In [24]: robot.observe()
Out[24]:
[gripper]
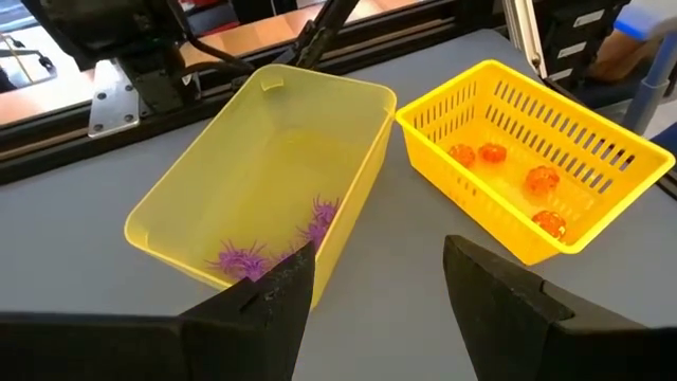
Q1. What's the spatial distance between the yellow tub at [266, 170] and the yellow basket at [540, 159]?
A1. Roughly 0.239 metres.

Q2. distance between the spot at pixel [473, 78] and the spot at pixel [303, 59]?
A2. ~0.168 metres

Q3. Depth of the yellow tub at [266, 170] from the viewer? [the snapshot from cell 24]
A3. Looks like 0.312 metres.

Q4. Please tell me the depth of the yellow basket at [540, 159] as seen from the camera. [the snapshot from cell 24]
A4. Looks like 0.291 metres.

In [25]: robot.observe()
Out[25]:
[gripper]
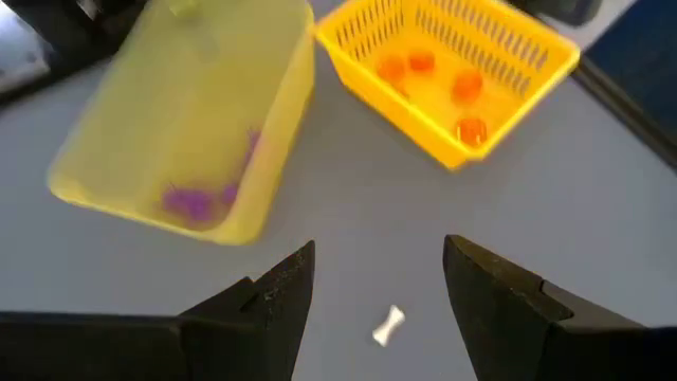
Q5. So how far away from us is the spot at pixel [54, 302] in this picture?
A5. Maybe 0.251 metres.

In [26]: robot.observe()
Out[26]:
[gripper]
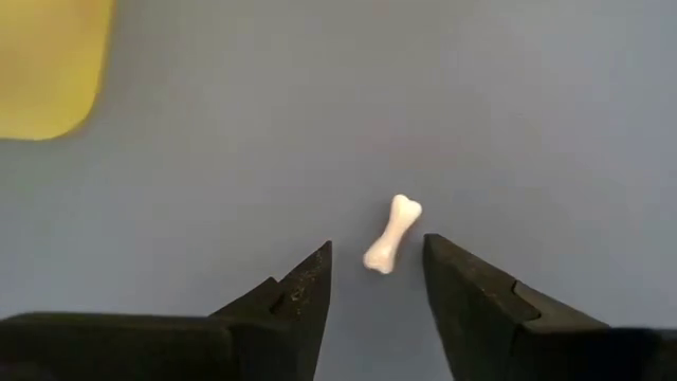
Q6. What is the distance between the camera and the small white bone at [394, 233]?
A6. Around 0.108 metres.

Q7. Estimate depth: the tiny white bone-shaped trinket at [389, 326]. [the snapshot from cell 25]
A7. Its depth is about 0.225 metres.

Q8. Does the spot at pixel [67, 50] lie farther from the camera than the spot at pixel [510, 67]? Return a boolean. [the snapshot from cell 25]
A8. true

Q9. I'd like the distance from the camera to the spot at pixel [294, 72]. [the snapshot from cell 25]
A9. It's about 0.238 metres away.

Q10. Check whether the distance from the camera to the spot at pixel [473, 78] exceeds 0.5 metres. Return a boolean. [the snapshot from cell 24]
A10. false

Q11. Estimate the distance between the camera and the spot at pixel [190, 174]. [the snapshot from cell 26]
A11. The spot at pixel [190, 174] sits about 0.118 metres away.

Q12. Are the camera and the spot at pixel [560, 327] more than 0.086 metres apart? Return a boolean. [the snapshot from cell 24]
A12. false

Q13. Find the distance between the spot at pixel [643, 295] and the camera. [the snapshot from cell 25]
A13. It's about 0.223 metres away.

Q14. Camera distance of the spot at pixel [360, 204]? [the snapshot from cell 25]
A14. Somewhere near 0.260 metres.

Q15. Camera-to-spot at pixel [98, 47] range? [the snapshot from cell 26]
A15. Somewhere near 0.121 metres.

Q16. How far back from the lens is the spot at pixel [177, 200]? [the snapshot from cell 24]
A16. That's 0.241 metres.

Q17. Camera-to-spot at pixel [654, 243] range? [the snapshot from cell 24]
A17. 0.245 metres, roughly.

